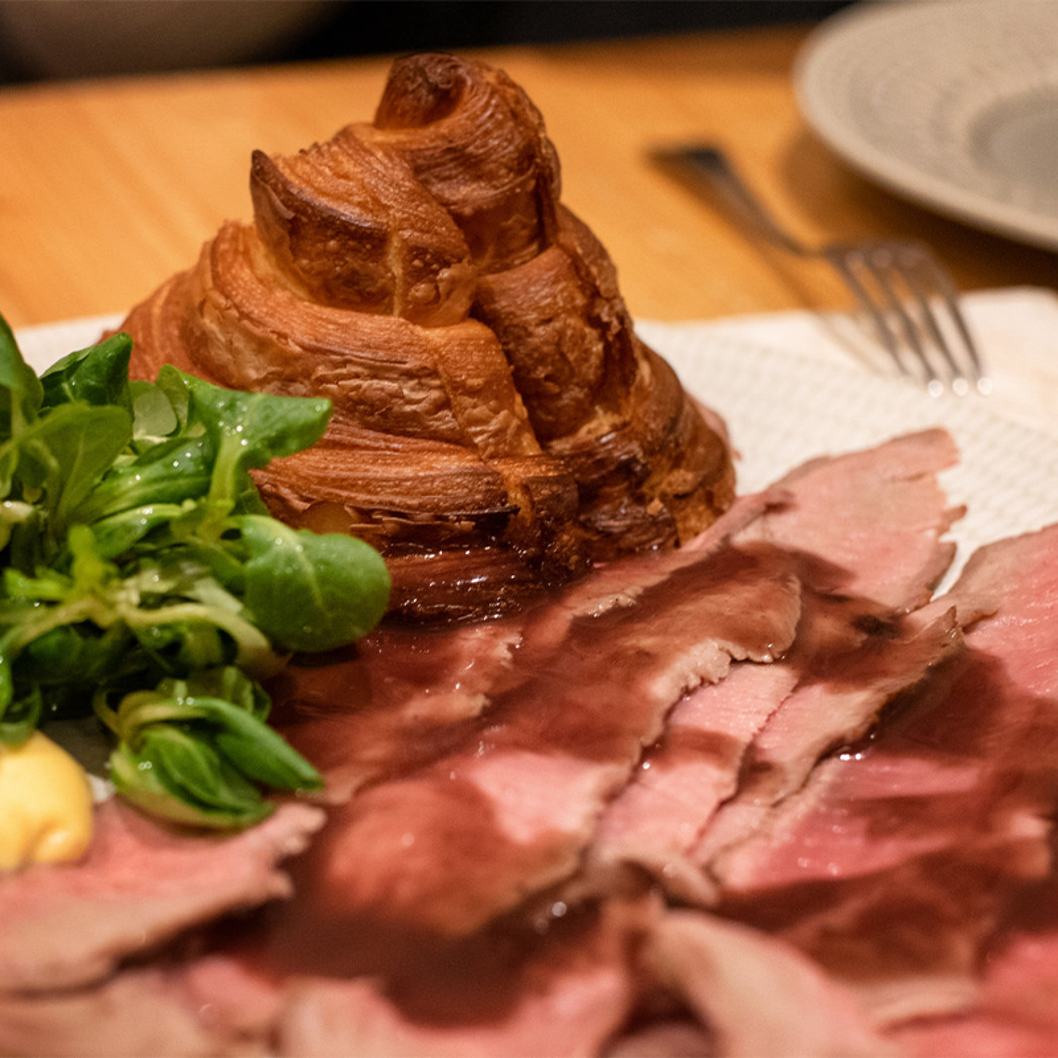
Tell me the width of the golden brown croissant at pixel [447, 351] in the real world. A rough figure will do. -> ~107 millimetres.
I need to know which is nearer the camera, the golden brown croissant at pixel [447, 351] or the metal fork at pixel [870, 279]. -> The golden brown croissant.
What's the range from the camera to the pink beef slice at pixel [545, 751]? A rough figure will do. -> ~337 millimetres.
